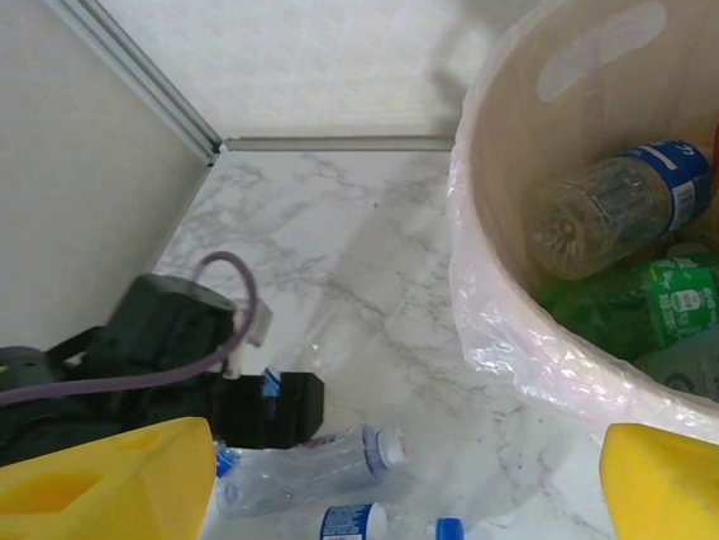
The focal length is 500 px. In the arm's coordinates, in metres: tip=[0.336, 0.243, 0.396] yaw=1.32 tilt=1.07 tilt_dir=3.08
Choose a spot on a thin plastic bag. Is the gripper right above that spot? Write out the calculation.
Thin plastic bag: at (676, 36)
Going straight down, the gripper lands: below the image
Gap right in the image ~ 0.130 m
Gap up in the image ~ 0.258 m
Image right, in the arm's axes = (cos(yaw), sin(yaw)) = (cos(1.32), sin(1.32)) = (0.248, 0.969)
Image up, in the arm's axes = (-sin(yaw), cos(yaw)) = (-0.969, 0.248)
Move = gap right * image right + gap up * image up = 0.130 * (0.248, 0.969) + 0.258 * (-0.969, 0.248) = (-0.218, 0.190) m
New position = tip + move = (0.336, 0.243) + (-0.218, 0.190) = (0.118, 0.433) m
Distance to move = sqrt((-0.218)**2 + 0.190**2) = 0.289 m
Lined up (within 0.02 m)? 0.289 >= 0.02, so no
